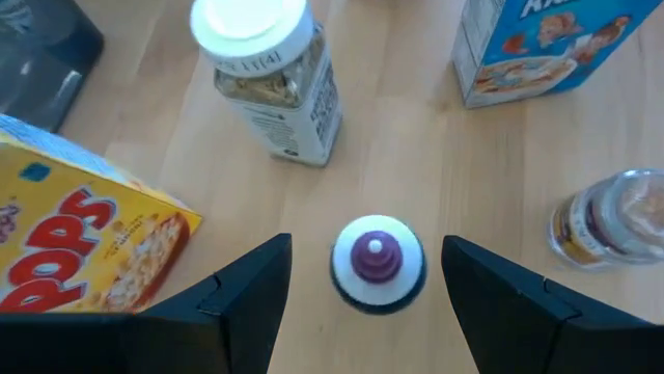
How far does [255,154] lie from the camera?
22.8cm

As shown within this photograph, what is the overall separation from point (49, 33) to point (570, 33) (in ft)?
1.091

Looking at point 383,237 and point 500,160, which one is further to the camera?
point 500,160

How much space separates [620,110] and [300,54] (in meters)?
0.205

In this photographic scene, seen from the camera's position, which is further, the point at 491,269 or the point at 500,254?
the point at 500,254

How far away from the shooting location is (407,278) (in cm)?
10.0

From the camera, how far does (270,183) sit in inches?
8.66

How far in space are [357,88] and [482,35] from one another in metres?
0.088

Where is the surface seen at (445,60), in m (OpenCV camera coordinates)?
(0.077, -0.090, 0.232)

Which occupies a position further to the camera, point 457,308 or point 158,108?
point 158,108

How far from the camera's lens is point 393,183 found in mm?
210

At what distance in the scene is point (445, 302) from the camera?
18.5 cm

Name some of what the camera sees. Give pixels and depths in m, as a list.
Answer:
- white-lidded jar (272, 77): 0.134 m
- purple-capped bottle (378, 264): 0.093 m

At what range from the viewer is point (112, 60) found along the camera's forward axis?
0.270 metres

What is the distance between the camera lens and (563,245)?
6.87 inches

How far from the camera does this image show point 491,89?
0.198 m

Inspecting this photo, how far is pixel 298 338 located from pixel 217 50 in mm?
151

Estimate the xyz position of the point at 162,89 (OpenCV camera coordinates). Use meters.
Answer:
(-0.132, -0.077, 0.255)
